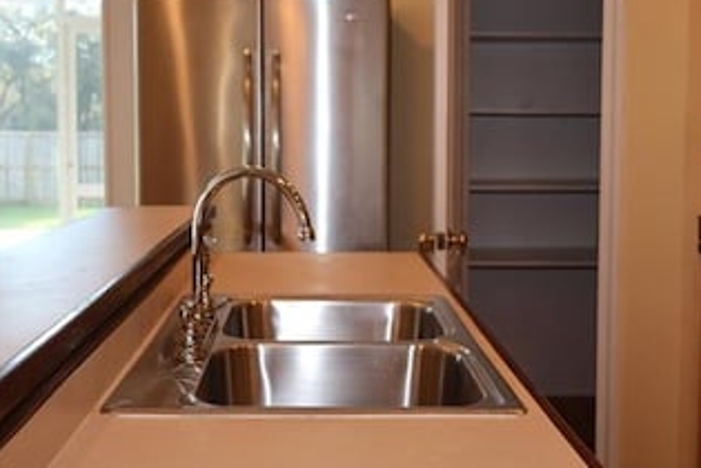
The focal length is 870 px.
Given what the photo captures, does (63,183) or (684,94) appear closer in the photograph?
(684,94)

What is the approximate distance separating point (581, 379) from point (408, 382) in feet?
9.21

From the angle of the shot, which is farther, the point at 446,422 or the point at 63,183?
the point at 63,183

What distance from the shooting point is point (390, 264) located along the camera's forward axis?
7.13 ft

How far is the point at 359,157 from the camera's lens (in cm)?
306

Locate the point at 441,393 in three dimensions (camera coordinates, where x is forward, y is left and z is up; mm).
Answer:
(1433, -147, -255)

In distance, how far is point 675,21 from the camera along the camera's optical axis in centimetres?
256

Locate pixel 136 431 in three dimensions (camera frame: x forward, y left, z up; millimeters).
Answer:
(1038, 251, -230)

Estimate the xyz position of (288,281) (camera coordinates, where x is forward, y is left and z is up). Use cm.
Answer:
(191, 14, -10)

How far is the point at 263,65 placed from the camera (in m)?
2.99

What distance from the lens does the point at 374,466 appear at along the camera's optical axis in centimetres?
94

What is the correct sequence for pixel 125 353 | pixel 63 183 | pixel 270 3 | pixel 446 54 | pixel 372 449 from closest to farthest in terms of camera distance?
pixel 372 449
pixel 125 353
pixel 446 54
pixel 270 3
pixel 63 183

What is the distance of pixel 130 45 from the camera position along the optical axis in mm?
3852

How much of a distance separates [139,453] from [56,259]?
1.63 ft

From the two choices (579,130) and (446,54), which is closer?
(446,54)

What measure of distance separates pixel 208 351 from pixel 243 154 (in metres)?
1.69

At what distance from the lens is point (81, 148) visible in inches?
153

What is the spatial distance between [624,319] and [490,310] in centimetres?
126

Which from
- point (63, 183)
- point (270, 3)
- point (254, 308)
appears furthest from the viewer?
point (63, 183)

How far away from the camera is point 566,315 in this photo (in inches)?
158

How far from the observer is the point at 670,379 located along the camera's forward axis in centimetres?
269

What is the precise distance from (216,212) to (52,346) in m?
2.19

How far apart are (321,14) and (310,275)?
1308mm
